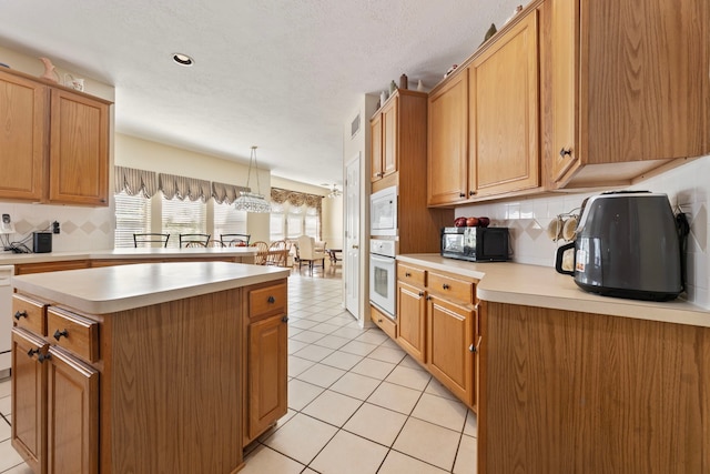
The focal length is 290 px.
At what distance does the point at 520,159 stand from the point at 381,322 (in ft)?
6.23

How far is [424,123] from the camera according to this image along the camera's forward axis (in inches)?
107

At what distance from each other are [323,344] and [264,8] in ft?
8.98

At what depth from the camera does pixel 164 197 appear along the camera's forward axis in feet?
17.4

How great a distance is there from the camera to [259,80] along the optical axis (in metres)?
2.98

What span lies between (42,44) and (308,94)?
227 cm

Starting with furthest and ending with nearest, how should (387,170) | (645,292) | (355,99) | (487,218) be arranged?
(355,99) > (387,170) > (487,218) > (645,292)

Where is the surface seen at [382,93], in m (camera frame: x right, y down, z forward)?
(0.29, -1.55, 3.14)

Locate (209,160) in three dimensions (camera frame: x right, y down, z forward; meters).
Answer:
(-2.98, -1.56, 5.94)

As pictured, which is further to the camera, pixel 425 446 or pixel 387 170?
pixel 387 170

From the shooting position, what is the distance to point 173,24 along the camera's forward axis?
2.20 meters

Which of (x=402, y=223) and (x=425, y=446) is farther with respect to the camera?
(x=402, y=223)

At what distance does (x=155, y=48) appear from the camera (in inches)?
97.4

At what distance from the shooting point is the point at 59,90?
8.23ft

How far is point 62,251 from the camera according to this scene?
9.24 ft

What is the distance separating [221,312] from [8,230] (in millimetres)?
2732

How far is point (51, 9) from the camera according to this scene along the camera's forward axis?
6.75ft

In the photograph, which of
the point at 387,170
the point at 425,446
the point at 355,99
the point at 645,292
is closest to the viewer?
the point at 645,292

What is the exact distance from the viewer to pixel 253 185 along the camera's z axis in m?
6.85

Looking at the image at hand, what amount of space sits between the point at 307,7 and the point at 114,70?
2.17 metres

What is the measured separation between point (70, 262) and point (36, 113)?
1.25 meters

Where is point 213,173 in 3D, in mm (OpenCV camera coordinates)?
(-2933, -1311, 6027)

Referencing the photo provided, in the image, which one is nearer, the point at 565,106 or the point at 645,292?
the point at 645,292
